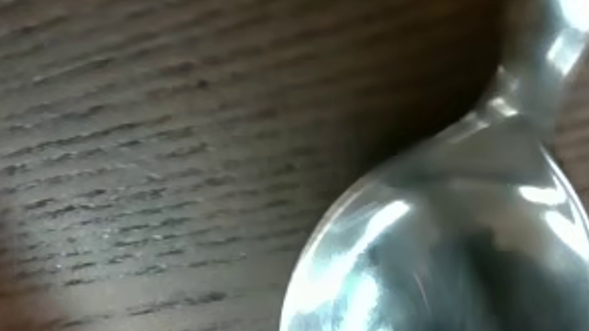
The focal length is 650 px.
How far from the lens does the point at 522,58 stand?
6.6cm

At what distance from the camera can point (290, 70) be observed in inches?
2.93

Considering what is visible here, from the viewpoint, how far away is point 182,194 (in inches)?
3.56

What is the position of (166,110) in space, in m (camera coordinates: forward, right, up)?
(0.082, -0.015, 0.007)

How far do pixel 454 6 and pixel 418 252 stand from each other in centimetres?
3.0

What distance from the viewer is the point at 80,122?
87 mm

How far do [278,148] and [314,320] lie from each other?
0.073 feet

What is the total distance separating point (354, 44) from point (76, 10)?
0.101ft

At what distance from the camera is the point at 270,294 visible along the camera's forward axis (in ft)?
0.326

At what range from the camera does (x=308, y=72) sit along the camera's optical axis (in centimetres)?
7.4

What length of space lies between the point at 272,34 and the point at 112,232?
0.042 m

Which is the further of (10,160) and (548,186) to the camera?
(10,160)

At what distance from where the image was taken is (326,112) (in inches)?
3.03

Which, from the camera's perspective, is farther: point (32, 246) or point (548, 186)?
point (32, 246)

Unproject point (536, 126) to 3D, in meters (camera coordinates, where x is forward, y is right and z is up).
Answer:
(0.071, 0.028, 0.004)

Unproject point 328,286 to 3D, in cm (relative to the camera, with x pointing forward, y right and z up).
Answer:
(8.2, 0.5, -1.5)

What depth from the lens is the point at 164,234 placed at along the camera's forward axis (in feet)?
0.315

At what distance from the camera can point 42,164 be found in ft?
0.305

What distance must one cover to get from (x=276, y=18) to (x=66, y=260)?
5.5cm
